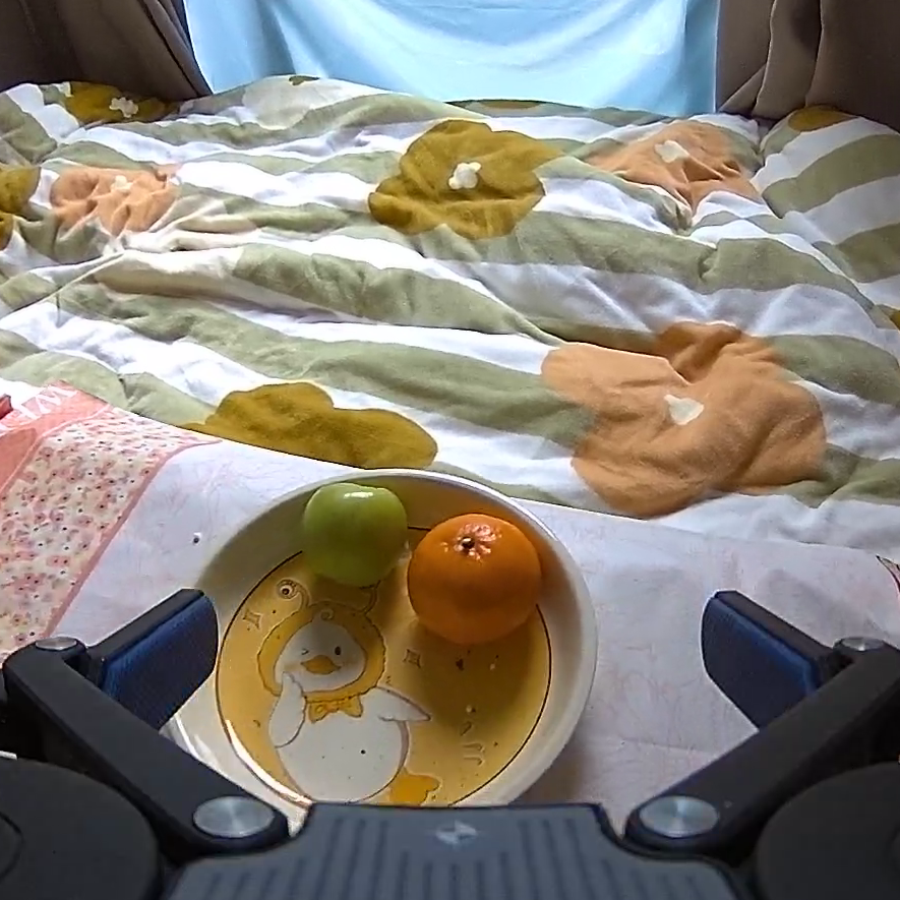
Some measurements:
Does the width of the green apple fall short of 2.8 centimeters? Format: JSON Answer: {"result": false}
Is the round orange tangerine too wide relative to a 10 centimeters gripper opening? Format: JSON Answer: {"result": false}
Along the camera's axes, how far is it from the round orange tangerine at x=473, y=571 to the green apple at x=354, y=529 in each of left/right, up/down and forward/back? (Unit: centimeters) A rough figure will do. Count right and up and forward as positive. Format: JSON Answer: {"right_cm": -6, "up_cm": 1, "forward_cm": 3}
